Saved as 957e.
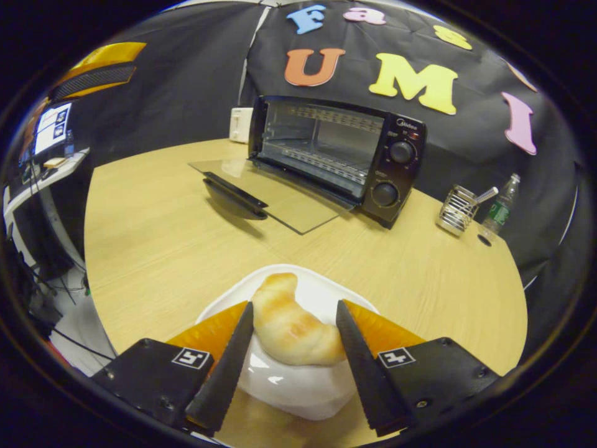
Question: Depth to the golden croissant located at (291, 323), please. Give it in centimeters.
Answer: Roughly 11.0 cm.

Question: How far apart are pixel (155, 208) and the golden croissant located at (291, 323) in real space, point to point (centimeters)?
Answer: approx 26.8 cm

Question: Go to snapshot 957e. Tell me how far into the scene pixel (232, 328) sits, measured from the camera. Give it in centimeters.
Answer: 9.5 cm, roughly.

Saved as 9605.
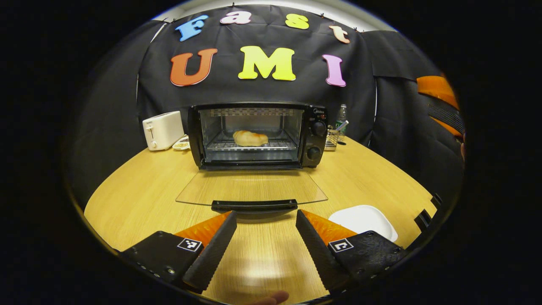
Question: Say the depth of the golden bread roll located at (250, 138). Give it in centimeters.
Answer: I'd estimate 32.9 cm.

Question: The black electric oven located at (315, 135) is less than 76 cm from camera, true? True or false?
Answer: true

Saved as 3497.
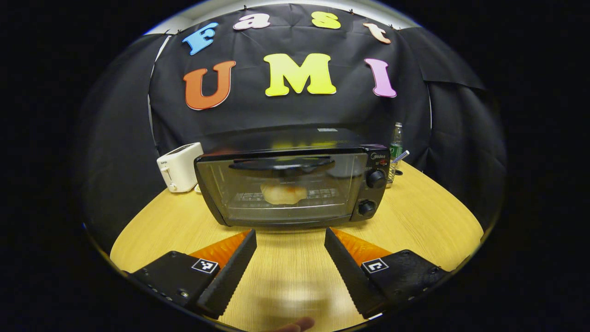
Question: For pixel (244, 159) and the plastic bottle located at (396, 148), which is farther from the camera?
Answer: It would be the plastic bottle located at (396, 148).

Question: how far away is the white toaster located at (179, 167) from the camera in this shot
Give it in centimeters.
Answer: It's about 38.4 cm away.

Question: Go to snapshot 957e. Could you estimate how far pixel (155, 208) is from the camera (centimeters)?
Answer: Pixel (155, 208) sits about 24.4 cm away.

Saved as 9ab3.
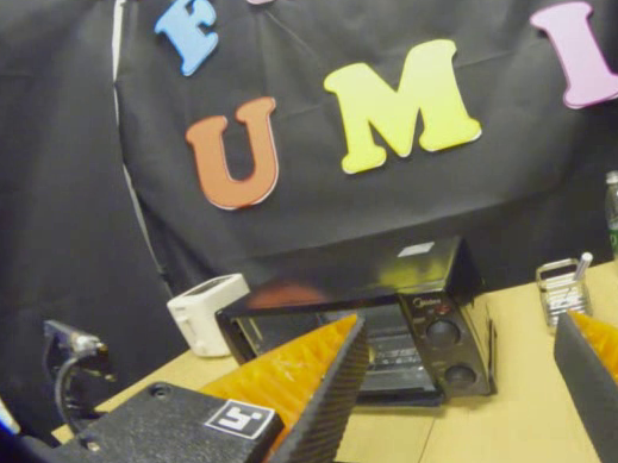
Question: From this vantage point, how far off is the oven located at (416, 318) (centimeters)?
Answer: 40.0 cm, roughly.

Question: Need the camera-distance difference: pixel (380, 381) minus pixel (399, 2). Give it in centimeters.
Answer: That's about -35.0 cm.

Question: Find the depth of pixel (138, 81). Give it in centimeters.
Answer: 123.5 cm, roughly.

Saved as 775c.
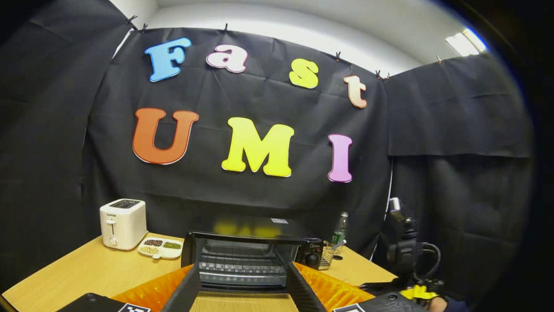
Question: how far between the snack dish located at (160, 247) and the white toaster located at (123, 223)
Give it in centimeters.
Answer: Roughly 15.8 cm in a straight line.

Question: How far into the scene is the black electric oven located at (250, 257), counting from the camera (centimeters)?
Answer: It's about 51.0 cm away.

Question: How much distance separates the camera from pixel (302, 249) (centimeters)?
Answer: About 40.2 cm from the camera.

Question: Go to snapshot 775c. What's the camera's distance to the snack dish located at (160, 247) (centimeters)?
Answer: Its depth is about 48.3 cm.

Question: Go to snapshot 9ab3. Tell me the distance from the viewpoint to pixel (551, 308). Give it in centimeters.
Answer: Pixel (551, 308) sits about 48.3 cm away.

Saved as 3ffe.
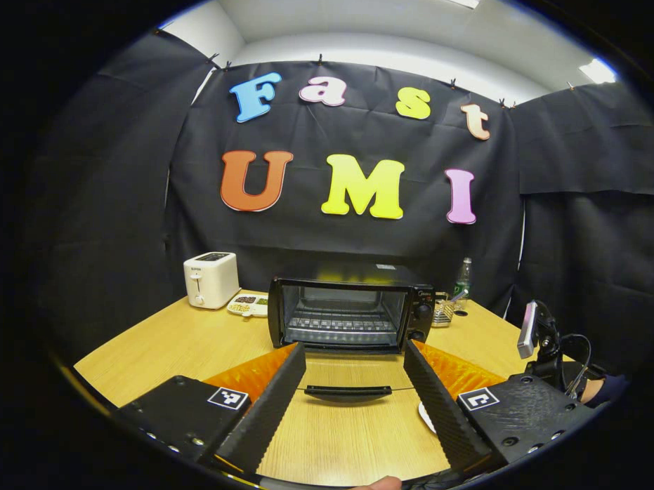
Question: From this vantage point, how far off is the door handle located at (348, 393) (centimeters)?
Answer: Roughly 28.0 cm.

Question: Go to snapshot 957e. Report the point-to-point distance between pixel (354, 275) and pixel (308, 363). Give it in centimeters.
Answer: About 12.9 cm, straight-line.

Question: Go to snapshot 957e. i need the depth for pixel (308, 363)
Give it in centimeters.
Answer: It's roughly 10.0 cm from the lens.

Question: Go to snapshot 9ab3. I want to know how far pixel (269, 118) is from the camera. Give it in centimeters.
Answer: It's roughly 102.5 cm from the lens.

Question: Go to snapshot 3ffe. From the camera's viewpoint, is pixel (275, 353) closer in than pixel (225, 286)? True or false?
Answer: true

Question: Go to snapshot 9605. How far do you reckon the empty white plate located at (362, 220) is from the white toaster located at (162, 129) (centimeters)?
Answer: About 67.1 cm, straight-line.

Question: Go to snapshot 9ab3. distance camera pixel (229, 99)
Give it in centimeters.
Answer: Close to 108.4 cm.

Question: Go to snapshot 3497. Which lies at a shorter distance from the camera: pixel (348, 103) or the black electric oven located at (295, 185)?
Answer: Pretty sure it's the black electric oven located at (295, 185).

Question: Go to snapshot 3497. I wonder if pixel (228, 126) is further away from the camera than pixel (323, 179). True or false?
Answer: true

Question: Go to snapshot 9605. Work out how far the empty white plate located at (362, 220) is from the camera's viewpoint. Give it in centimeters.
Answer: The empty white plate located at (362, 220) sits about 17.4 cm away.

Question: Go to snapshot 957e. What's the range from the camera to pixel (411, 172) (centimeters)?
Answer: Close to 23.1 cm.

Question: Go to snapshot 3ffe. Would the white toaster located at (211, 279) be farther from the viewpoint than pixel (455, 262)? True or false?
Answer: false

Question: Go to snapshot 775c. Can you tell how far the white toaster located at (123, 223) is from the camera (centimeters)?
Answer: Around 40.8 cm.

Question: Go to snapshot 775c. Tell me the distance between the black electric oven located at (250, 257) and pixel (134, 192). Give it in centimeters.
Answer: Estimated: 60.4 cm.

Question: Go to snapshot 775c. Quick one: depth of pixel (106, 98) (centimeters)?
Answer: 65.4 cm, roughly.

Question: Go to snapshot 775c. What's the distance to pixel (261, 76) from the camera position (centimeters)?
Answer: Somewhere near 100.3 cm.

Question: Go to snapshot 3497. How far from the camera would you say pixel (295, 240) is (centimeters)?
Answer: Approximately 26.0 cm.

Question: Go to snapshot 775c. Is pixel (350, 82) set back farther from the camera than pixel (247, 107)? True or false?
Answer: true

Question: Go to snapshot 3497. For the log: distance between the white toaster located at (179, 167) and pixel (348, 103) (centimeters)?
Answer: roughly 77.1 cm

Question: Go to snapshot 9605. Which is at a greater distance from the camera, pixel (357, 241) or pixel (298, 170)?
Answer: Pixel (298, 170) is further.

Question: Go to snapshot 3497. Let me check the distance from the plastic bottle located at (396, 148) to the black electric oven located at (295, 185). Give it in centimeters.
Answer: About 48.5 cm apart.

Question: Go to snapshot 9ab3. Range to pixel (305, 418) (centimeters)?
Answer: Roughly 9.2 cm.

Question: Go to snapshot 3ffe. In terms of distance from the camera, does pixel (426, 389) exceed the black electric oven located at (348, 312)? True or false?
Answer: false

